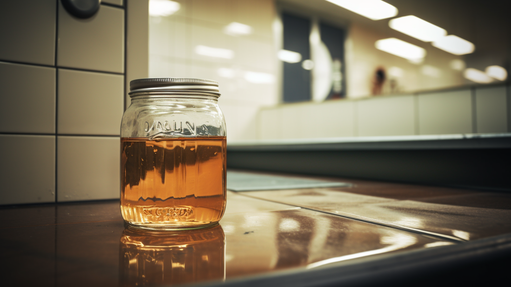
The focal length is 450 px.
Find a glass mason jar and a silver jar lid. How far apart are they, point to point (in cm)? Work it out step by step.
Glass mason jar: pixel (172, 154), depth ≈ 37.0 cm
Silver jar lid: pixel (173, 85), depth ≈ 37.2 cm
Offset across the image ≈ 5.8 cm
Depth offset = 37.2 − 37.0 = 0.2 cm
Straight-line distance = √(offset across the image² + depth offset²) = √(5.8² + 0.2²) = 5.8 cm
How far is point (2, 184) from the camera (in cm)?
52.4
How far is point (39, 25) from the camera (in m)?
0.54
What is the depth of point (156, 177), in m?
0.37
